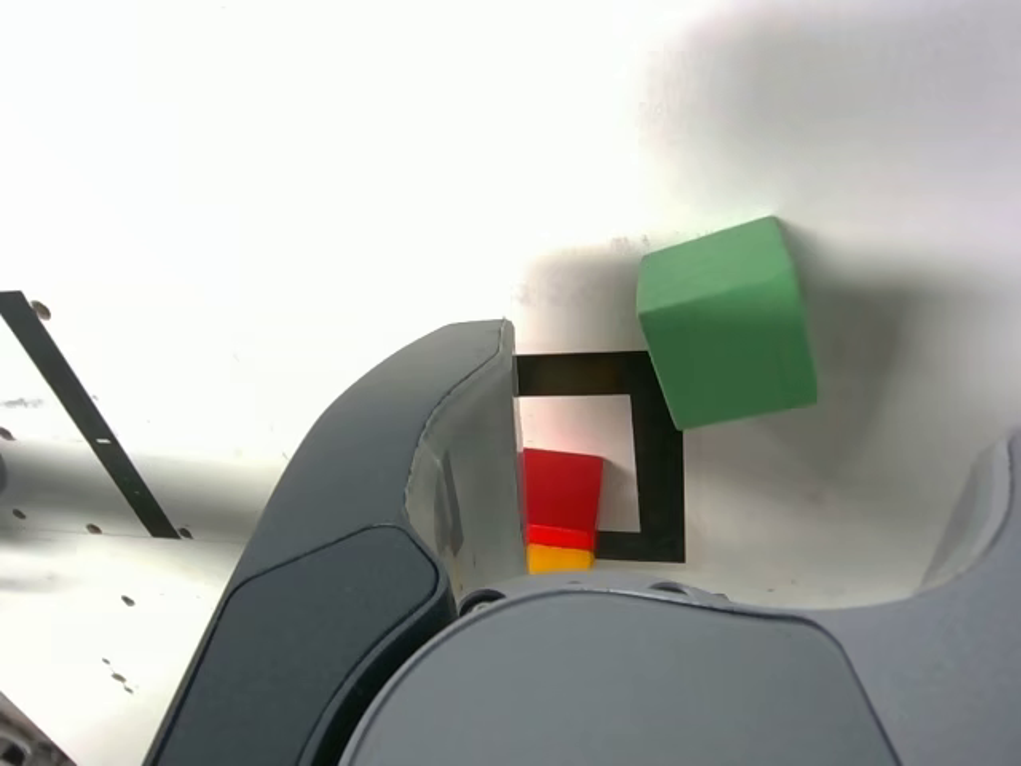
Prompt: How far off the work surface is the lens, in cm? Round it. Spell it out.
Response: nineteen centimetres

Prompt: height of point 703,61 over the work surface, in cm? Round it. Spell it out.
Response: zero centimetres

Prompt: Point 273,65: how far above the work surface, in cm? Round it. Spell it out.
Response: zero centimetres

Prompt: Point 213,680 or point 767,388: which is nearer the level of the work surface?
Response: point 767,388

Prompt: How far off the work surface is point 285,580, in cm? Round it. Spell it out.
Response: fifteen centimetres

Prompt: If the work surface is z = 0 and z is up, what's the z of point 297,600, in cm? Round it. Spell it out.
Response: fifteen centimetres

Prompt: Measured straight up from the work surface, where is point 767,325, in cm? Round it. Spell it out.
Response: four centimetres

